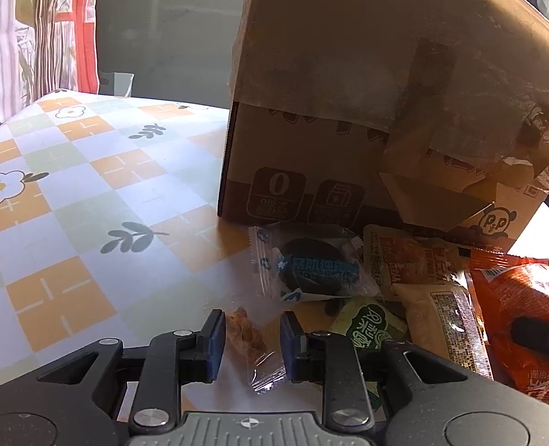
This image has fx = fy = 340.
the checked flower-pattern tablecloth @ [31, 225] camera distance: 8.0 in
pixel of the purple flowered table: purple flowered table not found
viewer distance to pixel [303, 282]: 8.0 in
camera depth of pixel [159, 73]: 50.7 in
